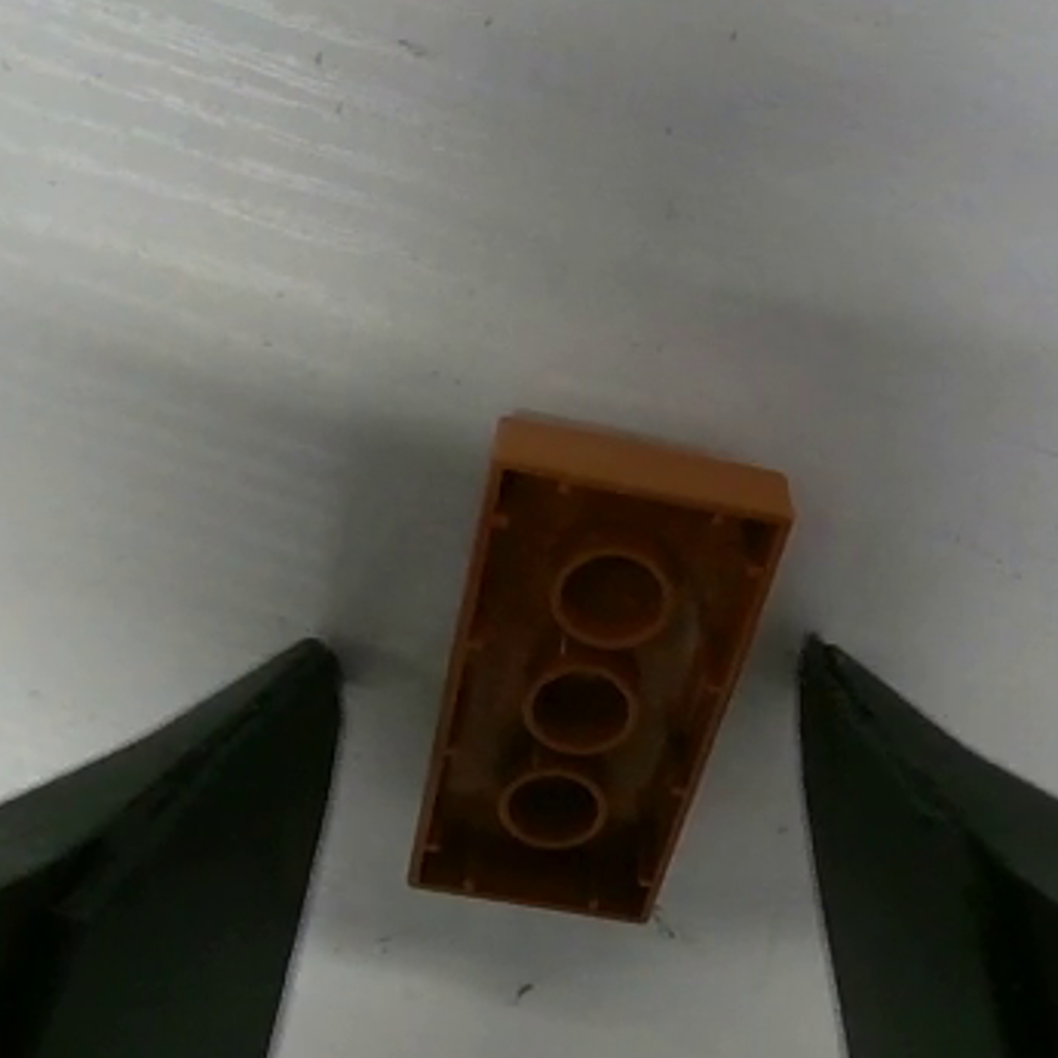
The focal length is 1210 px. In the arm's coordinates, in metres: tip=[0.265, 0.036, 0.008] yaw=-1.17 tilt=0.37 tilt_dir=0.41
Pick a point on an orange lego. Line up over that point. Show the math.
Orange lego: pixel (605, 713)
Going straight down, the gripper lands at: (566, 669)
Error right in the image ≈ 0.005 m
Error up in the image ≈ -0.001 m
Image right, in the arm's axes = (cos(yaw), sin(yaw)) = (cos(-1.17), sin(-1.17)) = (0.390, -0.921)
Image up, in the arm's axes = (-sin(yaw), cos(yaw)) = (0.921, 0.390)
Move = error right * image right + error up * image up = 0.005 * (0.390, -0.921) + (-0.001) * (0.921, 0.390) = (0.001, -0.005) m
Goal = tip + move = (0.265, 0.036) + (0.001, -0.005) = (0.266, 0.031) m
Distance to move = sqrt(0.001^2 + (-0.005)^2) = 0.005 m
Already lined up (within 0.02 m)? 0.005 < 0.02, so yes
